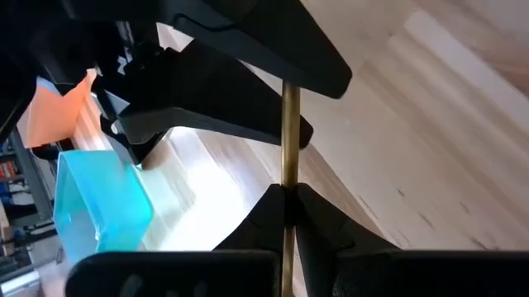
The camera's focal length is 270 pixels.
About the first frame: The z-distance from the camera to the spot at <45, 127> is 0.44 meters.
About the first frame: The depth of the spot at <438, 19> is 0.11 meters.
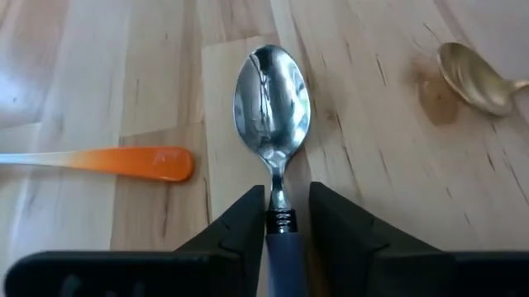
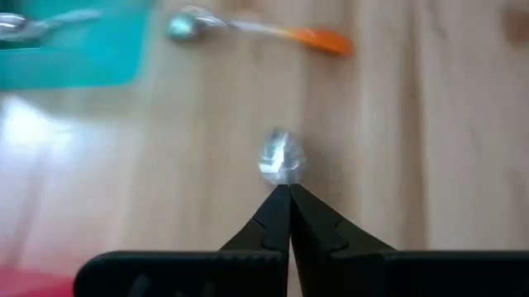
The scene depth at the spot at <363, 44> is 0.21 meters.
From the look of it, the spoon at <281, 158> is 0.19 meters from the camera.
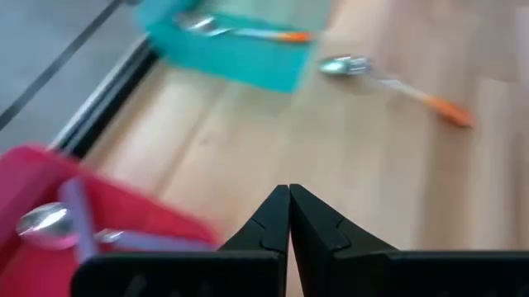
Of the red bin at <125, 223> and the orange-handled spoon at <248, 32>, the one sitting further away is the orange-handled spoon.
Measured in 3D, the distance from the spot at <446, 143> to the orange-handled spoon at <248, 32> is 0.26 meters.
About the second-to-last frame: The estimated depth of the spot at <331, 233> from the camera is 0.07 meters.
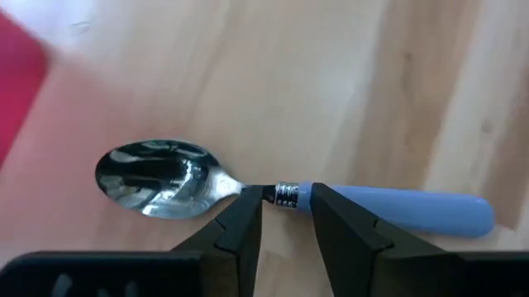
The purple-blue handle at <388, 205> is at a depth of 0.11 meters.
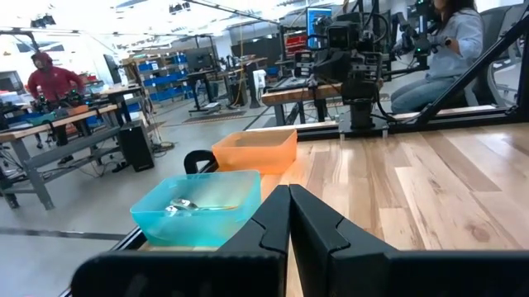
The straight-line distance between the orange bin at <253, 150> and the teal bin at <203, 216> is 0.24 meters.
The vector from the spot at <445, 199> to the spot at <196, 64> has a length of 5.52 meters.
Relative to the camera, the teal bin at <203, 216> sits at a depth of 0.37 meters.
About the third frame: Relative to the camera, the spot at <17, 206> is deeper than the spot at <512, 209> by 0.07 meters.
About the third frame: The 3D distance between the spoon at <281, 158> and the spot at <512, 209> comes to 0.15 meters.
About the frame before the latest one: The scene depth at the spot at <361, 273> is 0.07 meters.
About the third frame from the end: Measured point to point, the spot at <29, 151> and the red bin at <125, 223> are 0.09 meters apart.
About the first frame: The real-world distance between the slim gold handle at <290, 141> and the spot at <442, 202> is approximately 0.08 meters.
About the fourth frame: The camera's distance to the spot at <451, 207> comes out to 0.23 meters.
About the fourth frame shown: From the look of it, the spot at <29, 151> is 0.20 meters from the camera.
